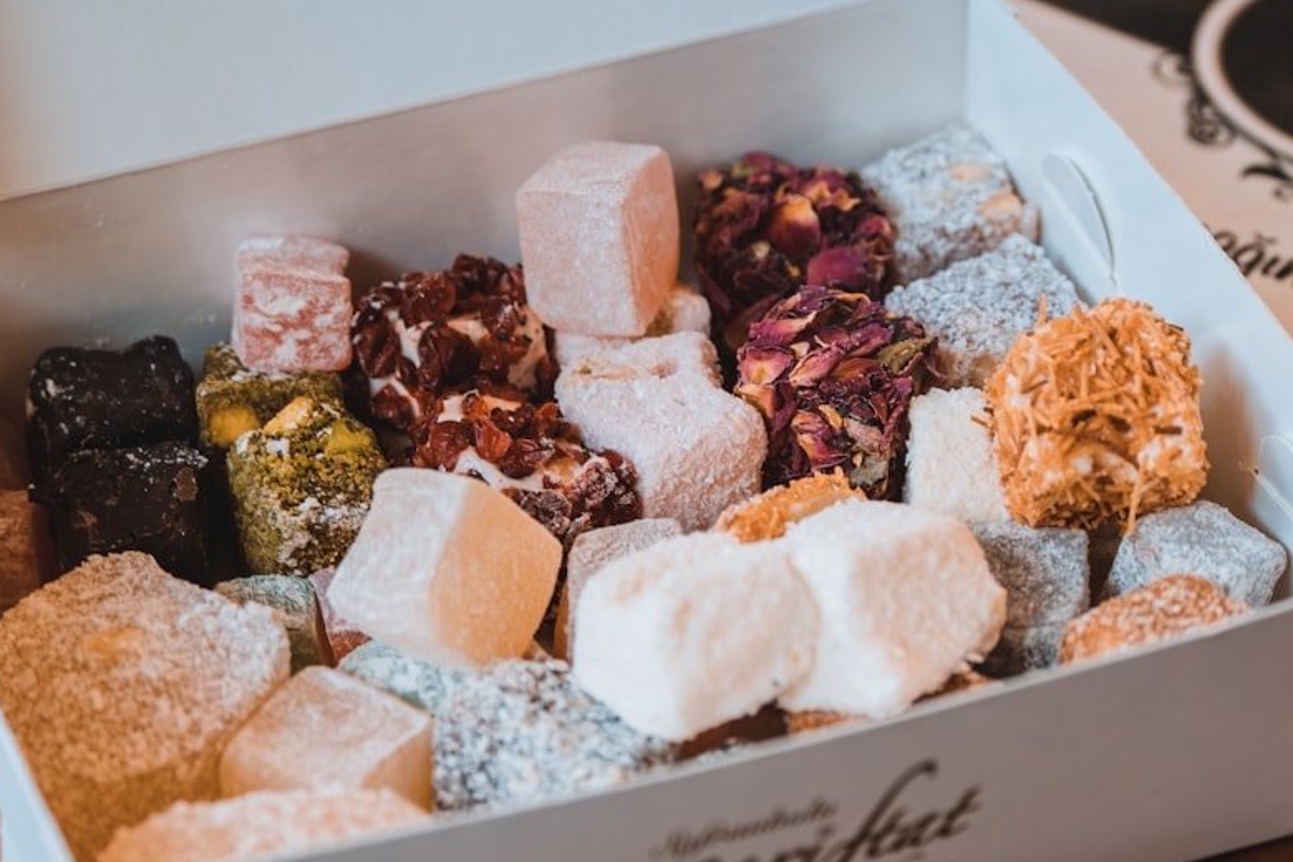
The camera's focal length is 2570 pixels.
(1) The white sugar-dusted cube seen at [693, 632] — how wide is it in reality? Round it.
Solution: I'd say 3cm.
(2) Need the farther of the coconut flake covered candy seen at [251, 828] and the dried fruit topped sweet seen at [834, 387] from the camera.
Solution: I'd go with the dried fruit topped sweet.
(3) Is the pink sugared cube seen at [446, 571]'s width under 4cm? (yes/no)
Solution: yes
